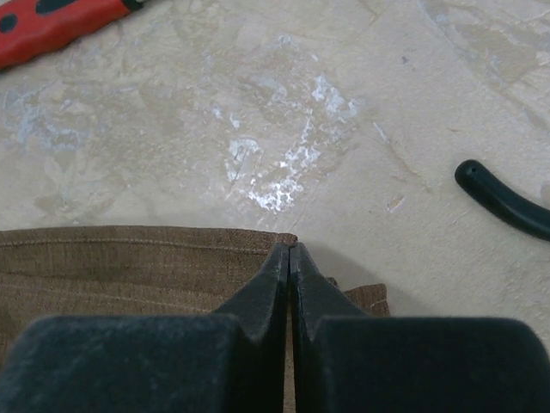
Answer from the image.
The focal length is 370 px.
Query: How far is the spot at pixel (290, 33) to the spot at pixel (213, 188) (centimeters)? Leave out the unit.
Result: 9.3
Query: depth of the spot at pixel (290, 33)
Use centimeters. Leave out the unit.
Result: 20.2
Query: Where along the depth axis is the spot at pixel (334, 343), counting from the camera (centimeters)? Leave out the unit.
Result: 3.2
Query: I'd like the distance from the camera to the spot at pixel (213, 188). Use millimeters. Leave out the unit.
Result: 202
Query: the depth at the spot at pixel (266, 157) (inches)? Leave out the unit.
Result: 7.7
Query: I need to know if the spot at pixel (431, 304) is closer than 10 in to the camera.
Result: Yes.
